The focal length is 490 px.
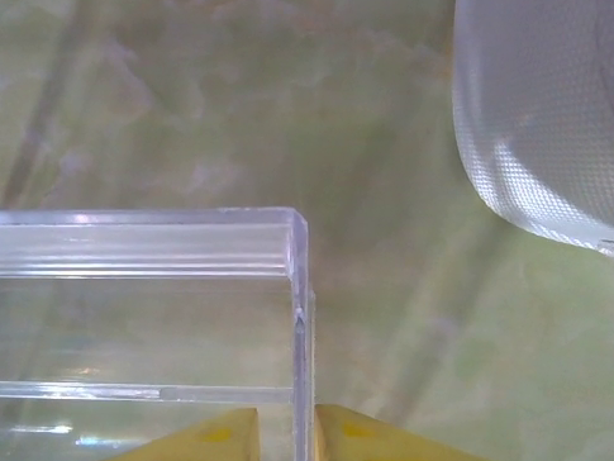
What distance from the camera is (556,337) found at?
14.6 cm

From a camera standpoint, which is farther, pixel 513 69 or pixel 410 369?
pixel 410 369

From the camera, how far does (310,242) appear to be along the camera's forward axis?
146mm

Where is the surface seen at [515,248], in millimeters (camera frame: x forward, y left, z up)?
(145, -60, -5)

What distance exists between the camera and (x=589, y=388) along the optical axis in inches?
5.75

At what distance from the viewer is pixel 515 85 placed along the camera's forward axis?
107 millimetres

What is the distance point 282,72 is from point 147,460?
0.109 m

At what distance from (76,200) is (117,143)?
0.021m

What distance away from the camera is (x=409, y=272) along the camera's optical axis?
0.145 meters

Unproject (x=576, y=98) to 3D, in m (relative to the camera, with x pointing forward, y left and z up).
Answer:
(0.089, -0.047, 0.023)

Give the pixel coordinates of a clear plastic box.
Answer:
(82, 312)

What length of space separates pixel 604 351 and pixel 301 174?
101 mm

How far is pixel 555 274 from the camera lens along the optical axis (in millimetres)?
145

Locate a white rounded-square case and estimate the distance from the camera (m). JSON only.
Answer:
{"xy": [577, 85], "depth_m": 0.087}

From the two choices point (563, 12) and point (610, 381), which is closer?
point (563, 12)

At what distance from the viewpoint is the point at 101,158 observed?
0.144 m

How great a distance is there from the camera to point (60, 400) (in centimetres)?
14.6

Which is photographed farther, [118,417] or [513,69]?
[118,417]

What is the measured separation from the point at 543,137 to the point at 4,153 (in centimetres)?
14.6
